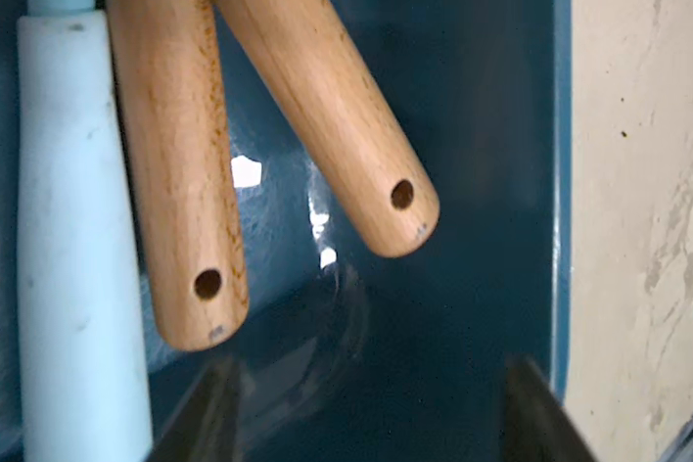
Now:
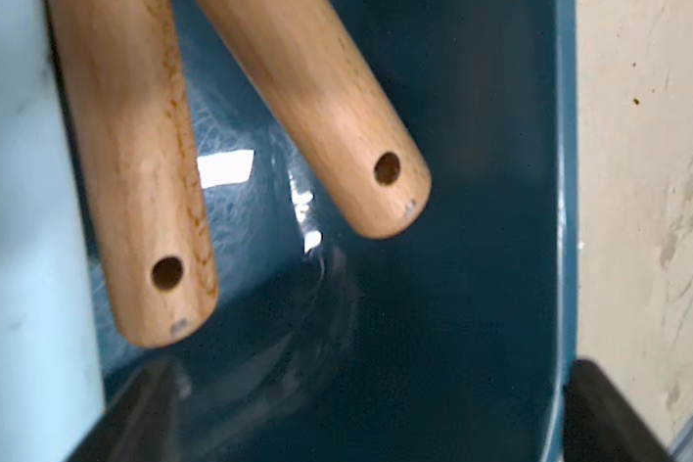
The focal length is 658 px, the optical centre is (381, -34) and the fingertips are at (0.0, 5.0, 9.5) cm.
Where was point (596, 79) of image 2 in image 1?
[588, 113]
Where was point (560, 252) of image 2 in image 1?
[555, 274]
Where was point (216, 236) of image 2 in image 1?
[245, 252]
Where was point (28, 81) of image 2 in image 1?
[96, 112]
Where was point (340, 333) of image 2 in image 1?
[351, 344]
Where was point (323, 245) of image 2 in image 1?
[337, 263]
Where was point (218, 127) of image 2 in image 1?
[247, 154]
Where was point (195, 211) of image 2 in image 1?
[232, 229]
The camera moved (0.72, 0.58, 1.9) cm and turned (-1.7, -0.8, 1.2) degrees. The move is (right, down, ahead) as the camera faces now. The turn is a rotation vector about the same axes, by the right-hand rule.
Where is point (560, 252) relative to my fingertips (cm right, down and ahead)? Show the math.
Same point in image 1: (555, 274)
Lens distortion: small, but non-square pixels can throw off triangulation
Depth by eye ≈ 13.2 cm
Right of the camera ≈ 3.6 cm
Down from the camera ≈ 5.4 cm
From the fingertips = (right, down, depth) - fingertips = (3.6, 5.4, 13.2) - (0.0, 5.0, 9.5) = (3.6, 0.4, 3.7) cm
Between the fingers? no
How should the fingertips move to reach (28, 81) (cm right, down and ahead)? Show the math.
Same point in image 1: (96, 112)
Lens distortion: small
Corrected for the turn = (96, 112) rotated by (1.7, 0.8, -1.2) degrees = (111, 97)
Shift in x = 111 - 28 = 83 px
Pixels from centre = 111 - 381 = -270 px
Depth = (focal length × move right - pixels from centre × move ahead) / shift = (658 × 0.72 - (-270) × 1.9) / 83 = (473.76 - (-513)) / 83 = 986.76 / 83 = 11.9 cm
Right of the camera = (x - centre x) × depth / focal length = (28 - 381) × 11.9 / 658 = -6.4 cm
Down from the camera = (y - centre y) × depth / focal length = (81 - (-34)) × 11.9 / 658 = 2.1 cm
From the fingertips = (right, down, depth) - fingertips = (-6.4, 2.1, 11.9) - (0.0, 5.0, 9.5) = (-6.4, -2.9, 2.4) cm
Between the fingers? no
